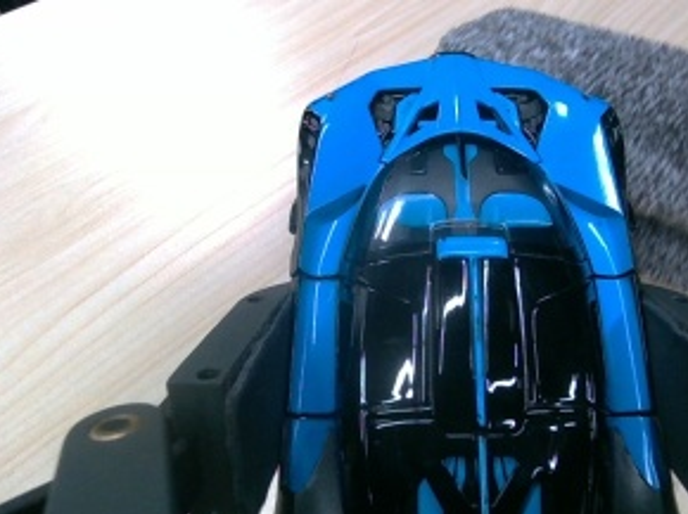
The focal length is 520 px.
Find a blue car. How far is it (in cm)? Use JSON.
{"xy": [473, 458], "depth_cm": 6.6}
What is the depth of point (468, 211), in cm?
8.7
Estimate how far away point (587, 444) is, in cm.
7.1
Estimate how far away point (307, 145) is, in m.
0.094
